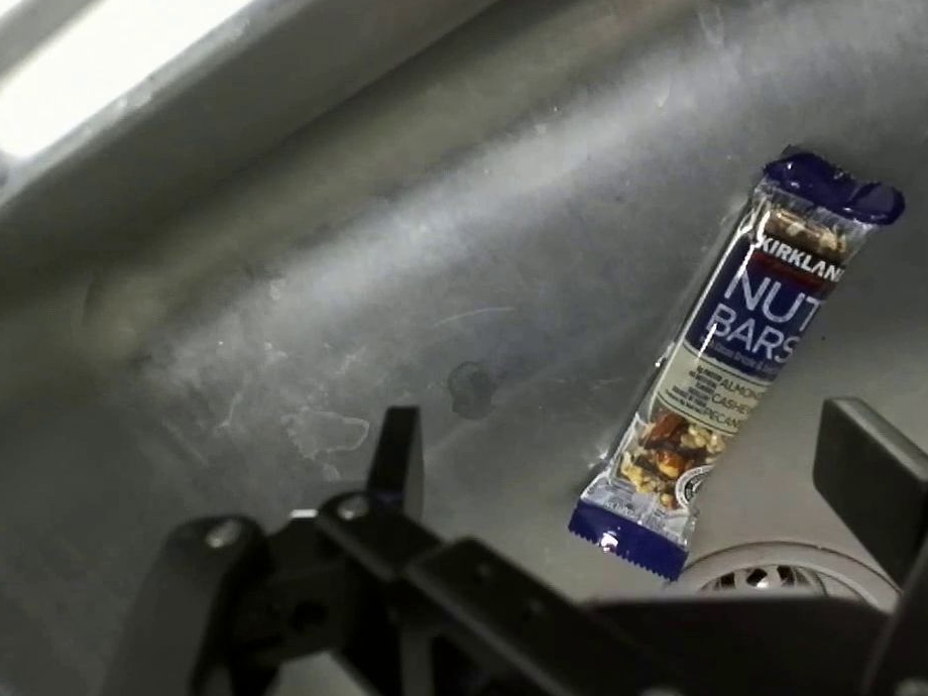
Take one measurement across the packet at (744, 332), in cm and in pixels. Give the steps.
Actual size ≈ 15.7 cm
Edge pixels: (610, 551), (844, 171)
Apparent size = sqrt((844 - 610)^2 + (551 - 171)^2) = 446 px
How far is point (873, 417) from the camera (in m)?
0.144
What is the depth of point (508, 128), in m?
0.247
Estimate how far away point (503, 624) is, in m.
0.084
